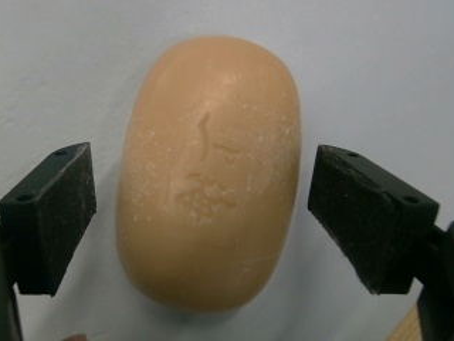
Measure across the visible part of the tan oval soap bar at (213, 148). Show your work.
Physical size ≈ 9.2 cm
Edges: (190, 310), (229, 37)
Apparent size = sqrt((229 - 190)^2 + (310 - 37)^2) = 276 px
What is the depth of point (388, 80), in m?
0.12
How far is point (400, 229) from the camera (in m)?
0.07
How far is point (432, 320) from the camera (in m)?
0.07
